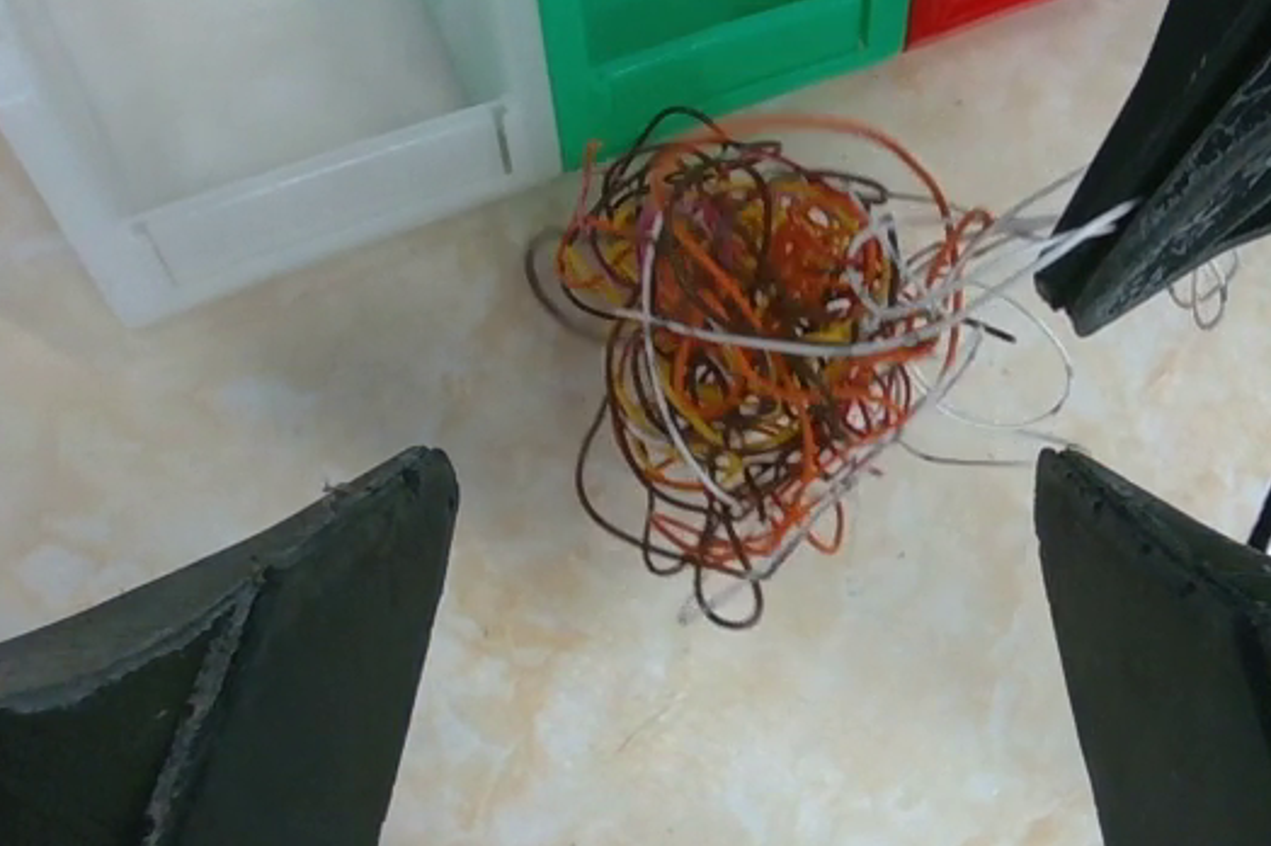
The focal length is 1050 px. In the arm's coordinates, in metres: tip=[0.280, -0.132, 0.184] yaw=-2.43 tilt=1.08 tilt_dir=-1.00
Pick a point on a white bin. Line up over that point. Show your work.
White bin: pixel (180, 56)
Going straight down, the gripper lands at: (596, 519)
Gap right in the picture ≈ -0.124 m
Gap up in the picture ≈ 0.129 m
Picture right, in the arm's axes = (cos(yaw), sin(yaw)) = (cos(-2.43), sin(-2.43)) = (-0.757, -0.653)
Picture up, in the arm's axes = (-sin(yaw), cos(yaw)) = (0.653, -0.757)
Move = gap right × picture right + gap up × picture up = -0.124 × (-0.757, -0.653) + 0.129 × (0.653, -0.757) = (0.178, -0.017) m
Goal = tip + move = (0.280, -0.132) + (0.178, -0.017) = (0.458, -0.149) m
Length of the move = √(0.178² + (-0.017)²) = 0.179 m
Lined up already (within 0.02 m)? 0.179 ≥ 0.02, so no
